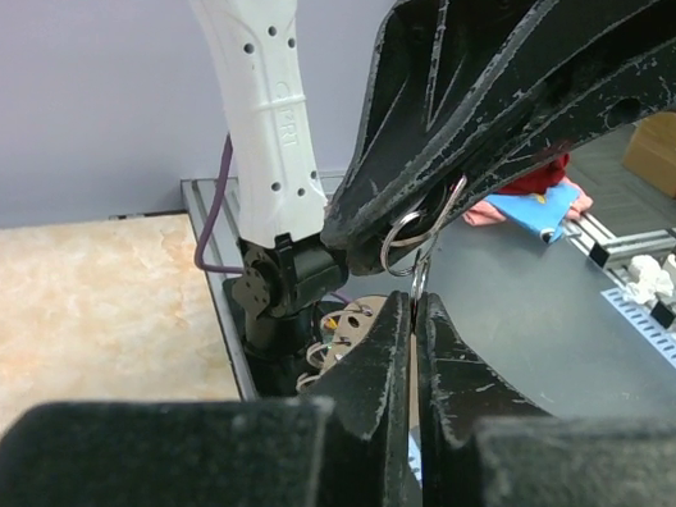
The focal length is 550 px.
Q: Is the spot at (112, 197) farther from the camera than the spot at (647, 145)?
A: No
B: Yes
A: A
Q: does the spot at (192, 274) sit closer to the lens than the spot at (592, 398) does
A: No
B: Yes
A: A
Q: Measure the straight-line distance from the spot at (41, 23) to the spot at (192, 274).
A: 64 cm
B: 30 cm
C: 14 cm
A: B
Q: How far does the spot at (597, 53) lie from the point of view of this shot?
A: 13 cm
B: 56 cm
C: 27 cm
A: A
